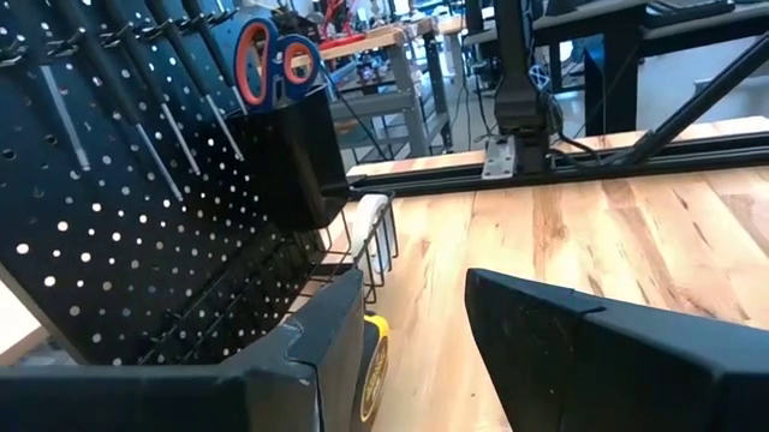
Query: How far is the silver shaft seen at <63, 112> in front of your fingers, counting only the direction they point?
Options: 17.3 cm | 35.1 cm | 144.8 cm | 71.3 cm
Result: 17.3 cm
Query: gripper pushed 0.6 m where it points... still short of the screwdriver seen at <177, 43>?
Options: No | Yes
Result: No
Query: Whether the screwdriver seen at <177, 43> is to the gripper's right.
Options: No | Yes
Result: No
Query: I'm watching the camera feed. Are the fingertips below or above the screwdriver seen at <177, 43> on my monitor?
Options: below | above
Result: below
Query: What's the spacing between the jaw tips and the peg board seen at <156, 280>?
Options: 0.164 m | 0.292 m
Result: 0.292 m
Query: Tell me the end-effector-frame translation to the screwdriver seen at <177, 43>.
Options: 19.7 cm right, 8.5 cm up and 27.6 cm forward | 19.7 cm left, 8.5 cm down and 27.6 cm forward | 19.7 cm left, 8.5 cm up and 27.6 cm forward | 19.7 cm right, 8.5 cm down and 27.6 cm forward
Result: 19.7 cm left, 8.5 cm up and 27.6 cm forward
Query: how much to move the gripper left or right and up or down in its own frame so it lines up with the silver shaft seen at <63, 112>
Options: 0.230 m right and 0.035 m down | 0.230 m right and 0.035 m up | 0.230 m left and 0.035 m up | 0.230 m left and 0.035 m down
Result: 0.230 m left and 0.035 m up
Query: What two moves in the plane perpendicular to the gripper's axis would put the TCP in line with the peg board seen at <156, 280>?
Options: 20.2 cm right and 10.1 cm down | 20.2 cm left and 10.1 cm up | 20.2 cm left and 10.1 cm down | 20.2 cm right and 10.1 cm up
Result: 20.2 cm left and 10.1 cm down
